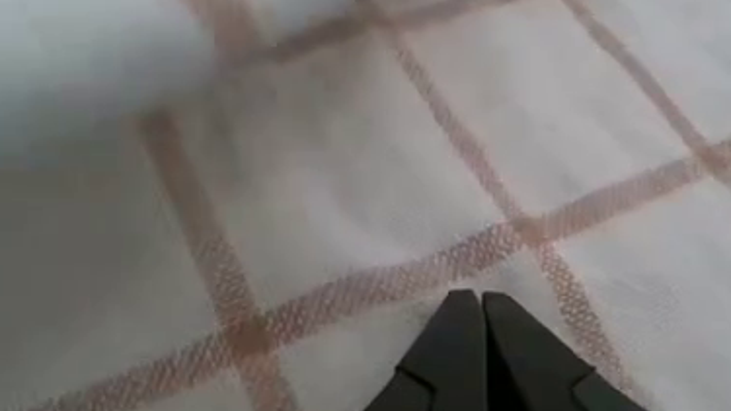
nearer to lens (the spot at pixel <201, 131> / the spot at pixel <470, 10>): The spot at pixel <201, 131>.
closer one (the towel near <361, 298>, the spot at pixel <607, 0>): The towel near <361, 298>.
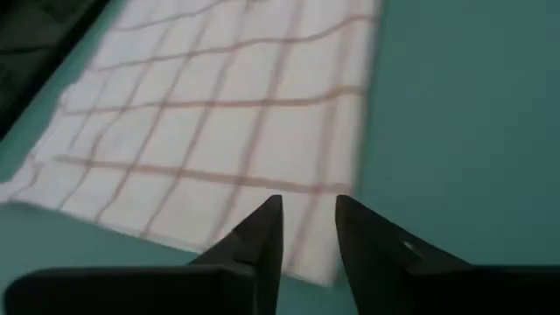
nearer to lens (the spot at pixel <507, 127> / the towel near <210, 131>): The spot at pixel <507, 127>.
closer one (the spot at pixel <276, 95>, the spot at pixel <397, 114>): The spot at pixel <397, 114>.
